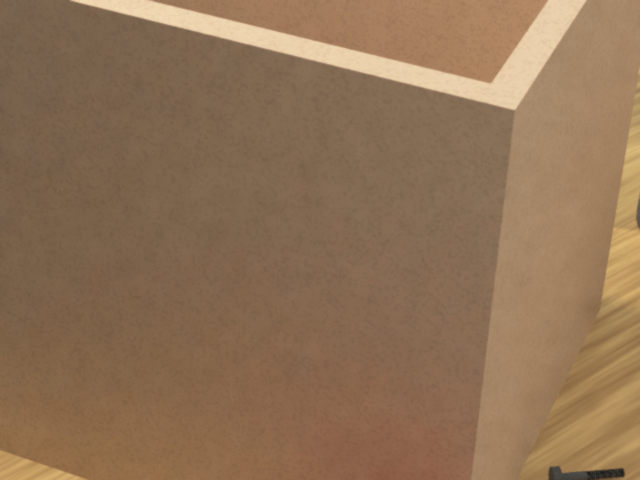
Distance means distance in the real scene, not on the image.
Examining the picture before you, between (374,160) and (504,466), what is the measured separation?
0.566ft

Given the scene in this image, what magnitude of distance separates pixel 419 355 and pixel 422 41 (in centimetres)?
20.1

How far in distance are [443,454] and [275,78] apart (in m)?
0.154

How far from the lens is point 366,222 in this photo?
593 mm

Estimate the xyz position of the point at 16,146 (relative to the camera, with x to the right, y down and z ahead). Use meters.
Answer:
(-0.109, -0.034, 0.638)

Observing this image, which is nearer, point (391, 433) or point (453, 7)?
point (391, 433)

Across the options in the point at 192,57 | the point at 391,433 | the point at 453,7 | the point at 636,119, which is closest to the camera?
the point at 192,57

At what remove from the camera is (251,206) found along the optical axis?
61.0 centimetres

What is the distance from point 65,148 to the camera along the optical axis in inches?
24.78

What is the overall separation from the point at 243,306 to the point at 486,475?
0.113m

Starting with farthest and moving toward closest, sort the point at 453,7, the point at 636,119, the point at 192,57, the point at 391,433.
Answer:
the point at 636,119
the point at 453,7
the point at 391,433
the point at 192,57

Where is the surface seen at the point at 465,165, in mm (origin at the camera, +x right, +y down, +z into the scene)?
(46, -24, 565)

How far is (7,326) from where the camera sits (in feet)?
2.271

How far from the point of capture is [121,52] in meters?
0.596

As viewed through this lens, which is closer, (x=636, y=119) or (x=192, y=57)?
(x=192, y=57)

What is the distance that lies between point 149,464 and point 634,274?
272 millimetres

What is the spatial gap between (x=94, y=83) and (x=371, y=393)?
0.147 meters

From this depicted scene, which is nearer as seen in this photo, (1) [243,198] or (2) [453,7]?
(1) [243,198]

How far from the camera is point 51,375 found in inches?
27.45

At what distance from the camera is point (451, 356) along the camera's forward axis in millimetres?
610

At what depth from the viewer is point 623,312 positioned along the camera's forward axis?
82.5cm

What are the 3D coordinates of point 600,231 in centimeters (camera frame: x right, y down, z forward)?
(12.1, -0.4, 76.7)

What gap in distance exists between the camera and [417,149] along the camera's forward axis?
569mm
